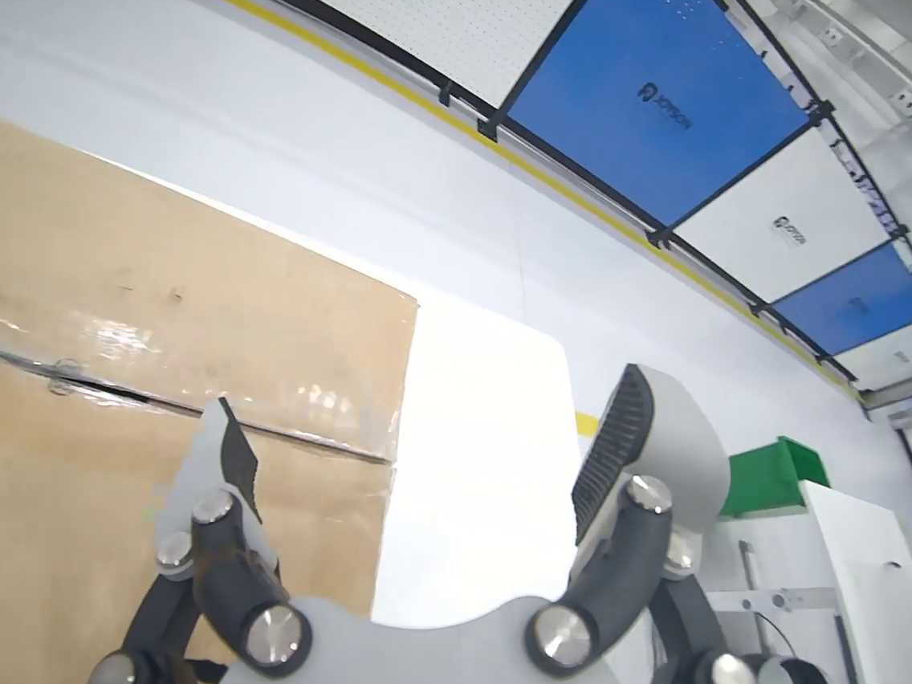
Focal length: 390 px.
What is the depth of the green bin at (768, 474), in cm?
131.9
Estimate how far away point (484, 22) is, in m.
1.76
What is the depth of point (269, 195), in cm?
124.6
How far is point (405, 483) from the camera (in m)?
0.39
